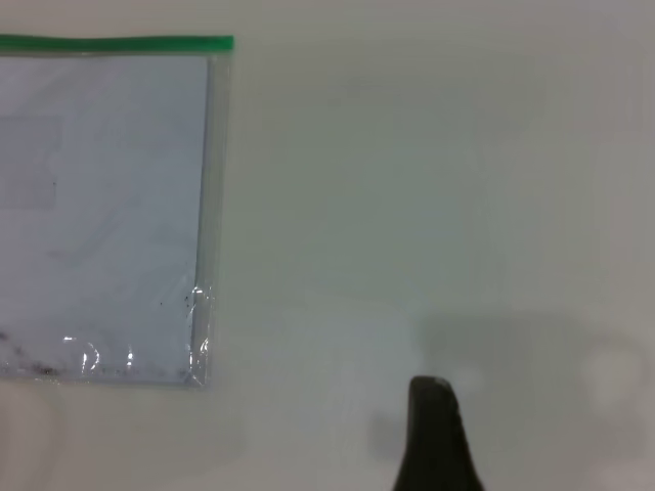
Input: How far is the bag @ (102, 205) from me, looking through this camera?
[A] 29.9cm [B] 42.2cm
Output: B
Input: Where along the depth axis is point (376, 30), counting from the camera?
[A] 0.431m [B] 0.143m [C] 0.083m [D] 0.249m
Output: A
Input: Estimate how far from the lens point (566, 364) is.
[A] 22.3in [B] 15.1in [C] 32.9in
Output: B
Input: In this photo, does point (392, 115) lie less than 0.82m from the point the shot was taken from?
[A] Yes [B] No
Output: A
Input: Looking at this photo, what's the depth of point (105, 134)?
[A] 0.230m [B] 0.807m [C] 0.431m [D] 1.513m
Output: C
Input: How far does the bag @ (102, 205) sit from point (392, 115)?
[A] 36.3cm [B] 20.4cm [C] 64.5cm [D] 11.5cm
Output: B
